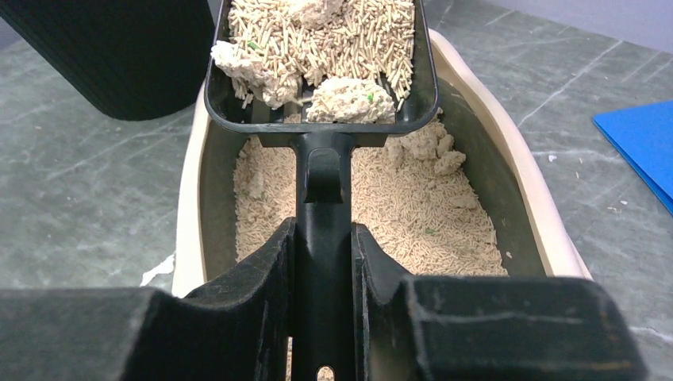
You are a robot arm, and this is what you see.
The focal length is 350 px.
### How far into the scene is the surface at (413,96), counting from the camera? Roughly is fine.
About 17 cm.

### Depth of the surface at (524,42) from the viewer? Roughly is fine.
The camera is 48 cm from the surface at (524,42).

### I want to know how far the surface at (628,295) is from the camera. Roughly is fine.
That's 29 cm.

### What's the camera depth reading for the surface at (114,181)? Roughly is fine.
Its depth is about 38 cm.

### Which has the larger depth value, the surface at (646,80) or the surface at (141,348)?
It would be the surface at (646,80).

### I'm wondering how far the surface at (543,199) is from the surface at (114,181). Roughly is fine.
Around 42 cm, point to point.

